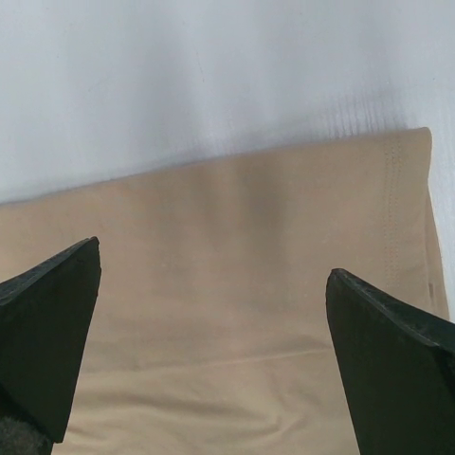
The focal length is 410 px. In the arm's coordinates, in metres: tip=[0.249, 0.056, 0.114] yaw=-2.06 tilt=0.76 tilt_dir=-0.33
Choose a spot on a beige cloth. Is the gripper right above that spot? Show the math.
Beige cloth: pixel (227, 232)
Going straight down, the gripper lands at: (236, 233)
Offset right in the image ≈ -0.006 m
Offset up in the image ≈ 0.000 m
Image right, in the arm's axes = (cos(yaw), sin(yaw)) = (cos(-2.06), sin(-2.06)) = (-0.470, -0.883)
Image up, in the arm's axes = (-sin(yaw), cos(yaw)) = (0.883, -0.470)
Move = offset right × image right + offset up × image up = -0.006 × (-0.470, -0.883) + 0.000 × (0.883, -0.470) = (0.003, 0.005) m
Target = tip + move = (0.249, 0.056) + (0.003, 0.005) = (0.252, 0.061) m
Distance to move = √(0.003² + 0.005²) = 0.006 m
Lined up (within 0.02 m)? 0.006 < 0.02, so yes
